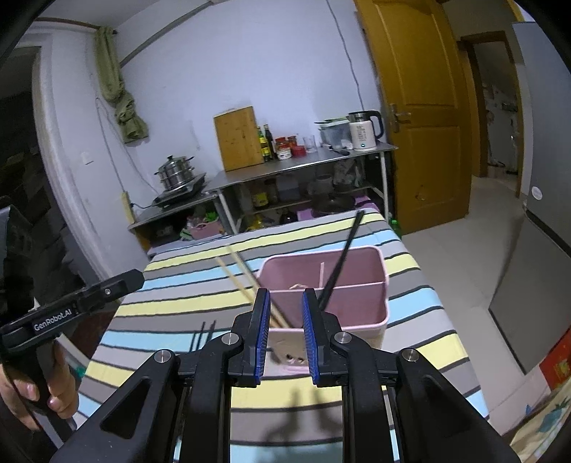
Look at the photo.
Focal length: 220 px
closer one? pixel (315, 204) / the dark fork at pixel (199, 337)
the dark fork at pixel (199, 337)

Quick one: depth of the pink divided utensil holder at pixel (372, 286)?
23 centimetres

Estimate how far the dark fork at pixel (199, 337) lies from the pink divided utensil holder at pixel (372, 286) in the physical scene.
32 centimetres

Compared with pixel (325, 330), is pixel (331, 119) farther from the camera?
yep

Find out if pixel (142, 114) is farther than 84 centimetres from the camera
yep

